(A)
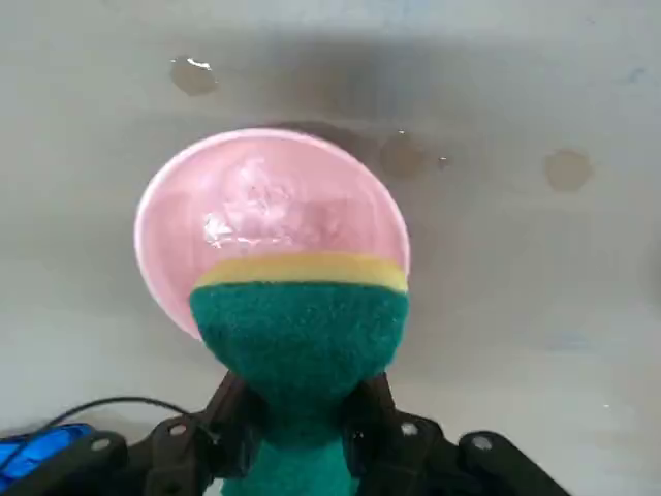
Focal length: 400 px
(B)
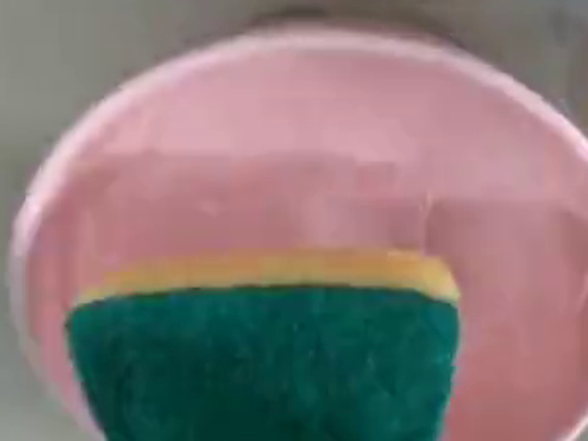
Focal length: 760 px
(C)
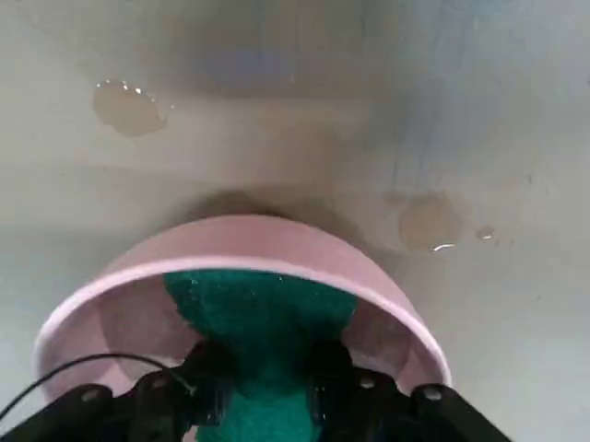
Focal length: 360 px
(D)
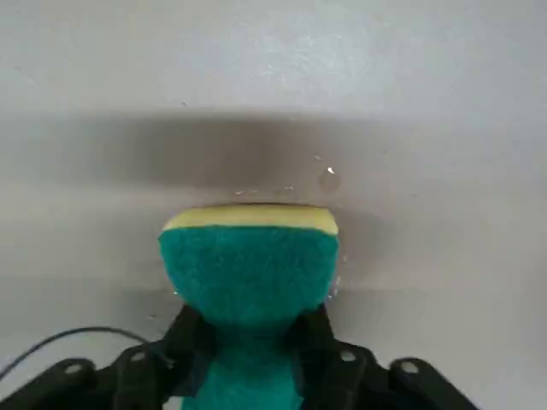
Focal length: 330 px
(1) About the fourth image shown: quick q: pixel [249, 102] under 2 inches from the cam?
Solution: Nope.
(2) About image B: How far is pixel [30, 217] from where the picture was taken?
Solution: Roughly 6.2 inches from the viewpoint.
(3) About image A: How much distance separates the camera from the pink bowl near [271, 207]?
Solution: Somewhere near 8.2 inches.
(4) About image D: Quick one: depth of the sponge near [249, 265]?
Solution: That's 4.8 inches.
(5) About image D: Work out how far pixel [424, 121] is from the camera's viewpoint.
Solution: I'd estimate 5.5 inches.
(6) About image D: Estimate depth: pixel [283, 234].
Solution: Maybe 4.7 inches.
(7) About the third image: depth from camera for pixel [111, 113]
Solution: Approximately 4.9 inches.
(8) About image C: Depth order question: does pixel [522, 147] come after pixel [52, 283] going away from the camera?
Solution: Nope.
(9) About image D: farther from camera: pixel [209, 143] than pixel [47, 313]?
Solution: Nope.
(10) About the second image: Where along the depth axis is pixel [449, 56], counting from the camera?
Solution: Maybe 5.5 inches.
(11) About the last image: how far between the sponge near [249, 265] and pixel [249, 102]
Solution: Somewhere around 2.7 inches.
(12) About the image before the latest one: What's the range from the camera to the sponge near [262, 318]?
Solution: Roughly 4.9 inches.
